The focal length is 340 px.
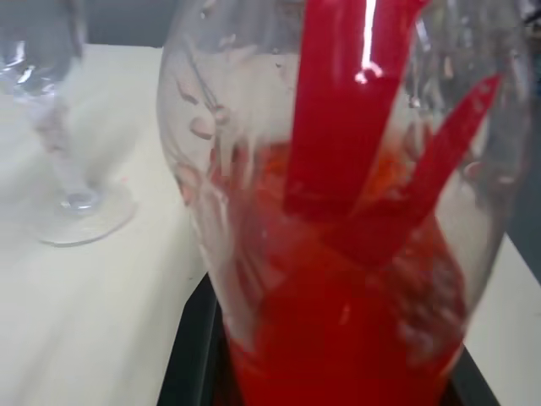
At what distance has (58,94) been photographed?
7.27 inches

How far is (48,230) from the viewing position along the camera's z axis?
21.8cm

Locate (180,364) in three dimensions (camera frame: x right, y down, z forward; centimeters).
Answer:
(-1.7, 2.9, 6.1)

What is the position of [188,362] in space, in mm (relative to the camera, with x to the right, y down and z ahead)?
(-15, 29, 60)

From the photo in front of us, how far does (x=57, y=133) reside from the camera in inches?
7.73

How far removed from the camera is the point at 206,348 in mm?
60

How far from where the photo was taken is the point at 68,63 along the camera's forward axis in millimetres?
180

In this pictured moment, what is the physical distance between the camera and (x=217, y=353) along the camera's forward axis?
60 mm

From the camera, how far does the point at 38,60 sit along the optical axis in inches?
6.59

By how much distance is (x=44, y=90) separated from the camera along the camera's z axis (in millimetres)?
176

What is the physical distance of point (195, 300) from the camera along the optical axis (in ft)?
0.228

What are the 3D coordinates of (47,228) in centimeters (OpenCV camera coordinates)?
(-14.9, 1.6, 22.0)
